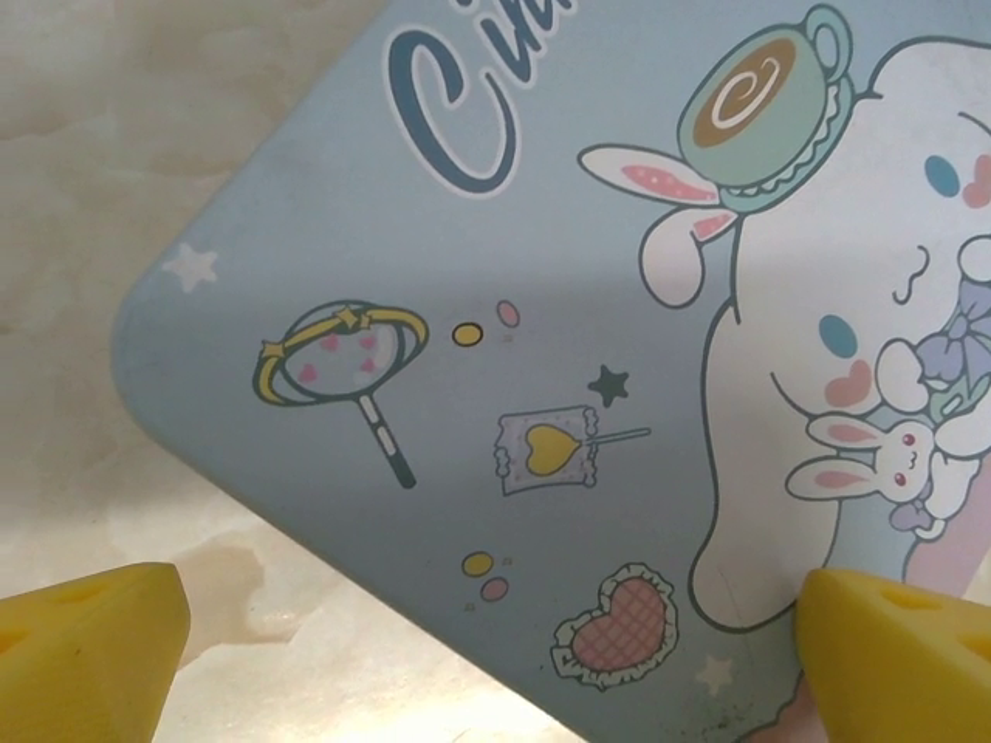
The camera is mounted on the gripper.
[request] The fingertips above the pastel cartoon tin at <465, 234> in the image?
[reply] no
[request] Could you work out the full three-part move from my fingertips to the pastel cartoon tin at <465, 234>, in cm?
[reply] 0.4 left / 5.3 up / 1.5 forward
